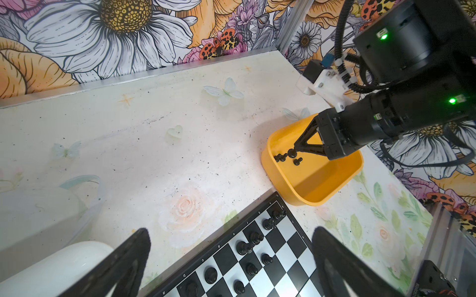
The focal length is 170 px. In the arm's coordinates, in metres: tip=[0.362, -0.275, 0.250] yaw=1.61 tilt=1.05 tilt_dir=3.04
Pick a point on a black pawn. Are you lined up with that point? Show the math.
Black pawn: pixel (210, 272)
Going straight down, the gripper lands at: (196, 252)
Gap right in the picture ~ 0.023 m
Gap up in the picture ~ -0.026 m
Picture right, in the arm's axes = (cos(yaw), sin(yaw)) = (cos(1.61), sin(1.61)) = (-0.039, 0.999)
Picture up, in the arm's axes = (-sin(yaw), cos(yaw)) = (-0.999, -0.039)
Move = gap right * picture right + gap up * picture up = 0.023 * (-0.039, 0.999) + (-0.026) * (-0.999, -0.039) = (0.025, 0.024) m
New position = tip + move = (0.362, -0.275) + (0.025, 0.024) = (0.387, -0.251) m
Length of the move = sqrt(0.025**2 + 0.024**2) = 0.035 m
Lined up (within 0.02 m)? 0.035 >= 0.02, so no
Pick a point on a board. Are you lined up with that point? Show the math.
Board: pixel (286, 277)
Going straight down, the gripper lands at: (196, 252)
Gap right in the picture ~ 0.157 m
Gap up in the picture ~ -0.036 m
Picture right, in the arm's axes = (cos(yaw), sin(yaw)) = (cos(1.61), sin(1.61)) = (-0.039, 0.999)
Picture up, in the arm's axes = (-sin(yaw), cos(yaw)) = (-0.999, -0.039)
Move = gap right * picture right + gap up * picture up = 0.157 * (-0.039, 0.999) + (-0.036) * (-0.999, -0.039) = (0.030, 0.158) m
New position = tip + move = (0.362, -0.275) + (0.030, 0.158) = (0.392, -0.117) m
Length of the move = sqrt(0.030**2 + 0.158**2) = 0.161 m
Lined up (within 0.02 m)? 0.161 >= 0.02, so no
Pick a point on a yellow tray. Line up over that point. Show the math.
Yellow tray: pixel (306, 184)
Going straight down, the gripper lands at: (196, 252)
Gap right in the picture ~ 0.249 m
Gap up in the picture ~ 0.131 m
Picture right, in the arm's axes = (cos(yaw), sin(yaw)) = (cos(1.61), sin(1.61)) = (-0.039, 0.999)
Picture up, in the arm's axes = (-sin(yaw), cos(yaw)) = (-0.999, -0.039)
Move = gap right * picture right + gap up * picture up = 0.249 * (-0.039, 0.999) + 0.131 * (-0.999, -0.039) = (-0.141, 0.244) m
New position = tip + move = (0.362, -0.275) + (-0.141, 0.244) = (0.221, -0.031) m
Length of the move = sqrt((-0.141)**2 + 0.244**2) = 0.282 m
Lined up before moving (within 0.02 m)? 0.282 >= 0.02, so no
